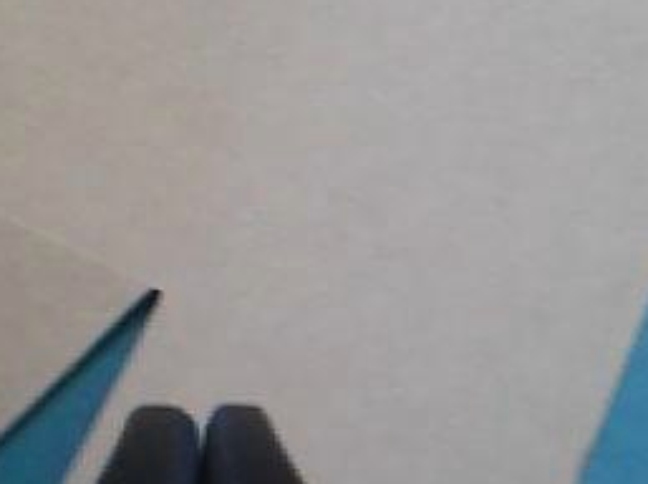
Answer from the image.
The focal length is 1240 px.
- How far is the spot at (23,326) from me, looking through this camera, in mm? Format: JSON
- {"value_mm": 273}
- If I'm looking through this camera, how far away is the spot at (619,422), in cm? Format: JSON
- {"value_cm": 27}
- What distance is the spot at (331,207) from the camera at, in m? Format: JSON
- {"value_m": 0.29}
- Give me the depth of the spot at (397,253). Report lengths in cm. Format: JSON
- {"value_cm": 29}
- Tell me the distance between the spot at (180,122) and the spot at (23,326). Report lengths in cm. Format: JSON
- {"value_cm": 6}
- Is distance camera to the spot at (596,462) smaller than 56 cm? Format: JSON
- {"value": true}
